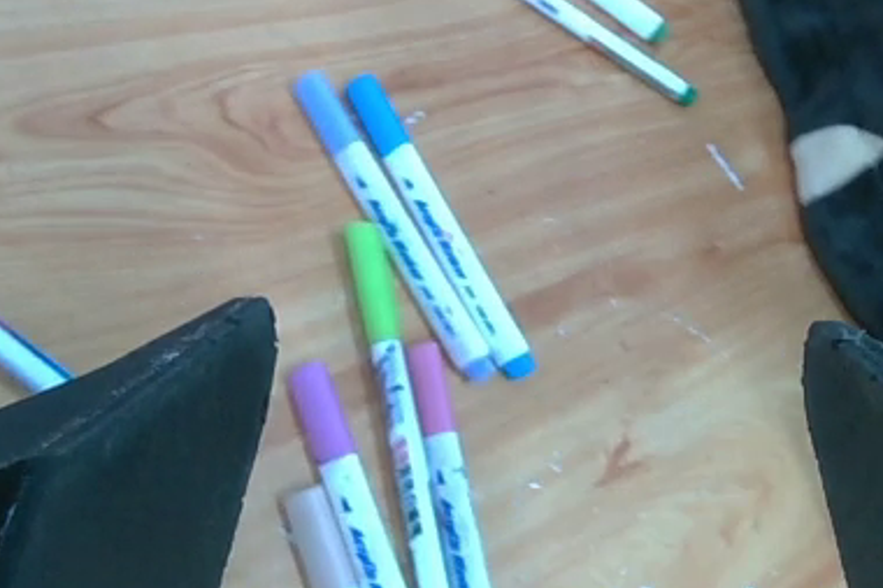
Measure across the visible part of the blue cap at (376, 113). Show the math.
Actual span ~ 2.9 cm
Edges: (357, 78), (395, 147)
Span in the image = sqrt((395 - 357)**2 + (147 - 78)**2) = 79 px
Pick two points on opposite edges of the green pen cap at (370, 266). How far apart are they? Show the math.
Actual span ~ 4.2 cm
Edges: (361, 220), (387, 341)
Span in the image = sqrt((387 - 361)**2 + (341 - 220)**2) = 124 px
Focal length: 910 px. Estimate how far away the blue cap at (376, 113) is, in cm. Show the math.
Distance = focal length * actual span / span in the image = 910 * 2.9 / 79 = 33.4 cm
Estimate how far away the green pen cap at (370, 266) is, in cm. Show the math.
Distance = focal length * actual span / span in the image = 910 * 4.2 / 124 = 30.8 cm
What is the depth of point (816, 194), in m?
0.425
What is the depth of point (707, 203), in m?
0.410
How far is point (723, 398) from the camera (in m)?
0.368
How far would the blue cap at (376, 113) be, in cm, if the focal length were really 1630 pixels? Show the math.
Distance = focal length * actual span / span in the image = 1630 * 2.9 / 79 = 59.8 cm
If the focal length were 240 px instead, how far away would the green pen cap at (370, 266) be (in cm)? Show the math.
Distance = focal length * actual span / span in the image = 240 * 4.2 / 124 = 8.1 cm
